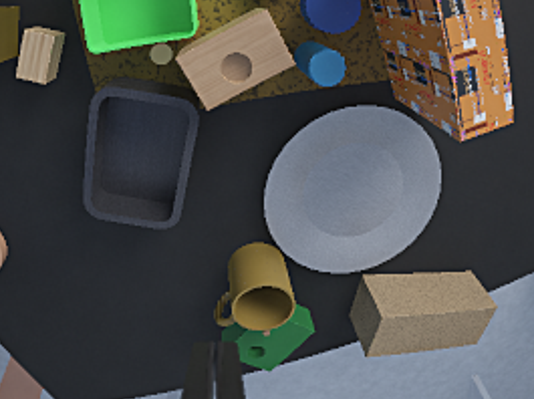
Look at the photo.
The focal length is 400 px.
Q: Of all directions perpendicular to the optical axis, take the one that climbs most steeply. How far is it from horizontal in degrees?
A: 29°.
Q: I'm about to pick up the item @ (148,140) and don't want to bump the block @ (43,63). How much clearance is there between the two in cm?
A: 6 cm.
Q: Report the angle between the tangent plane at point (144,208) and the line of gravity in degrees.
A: 3°.
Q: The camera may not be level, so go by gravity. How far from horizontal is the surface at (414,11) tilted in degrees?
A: 90°.
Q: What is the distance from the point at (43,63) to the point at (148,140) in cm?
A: 14 cm.
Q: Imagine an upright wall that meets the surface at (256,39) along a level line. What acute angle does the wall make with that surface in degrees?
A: 90°.
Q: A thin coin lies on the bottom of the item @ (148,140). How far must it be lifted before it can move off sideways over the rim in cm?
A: 4 cm.
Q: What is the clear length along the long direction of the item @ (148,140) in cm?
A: 13 cm.
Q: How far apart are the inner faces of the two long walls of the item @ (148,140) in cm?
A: 9 cm.
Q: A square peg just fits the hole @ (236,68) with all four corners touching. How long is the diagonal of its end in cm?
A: 3 cm.
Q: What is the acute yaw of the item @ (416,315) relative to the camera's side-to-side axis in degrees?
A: 6°.
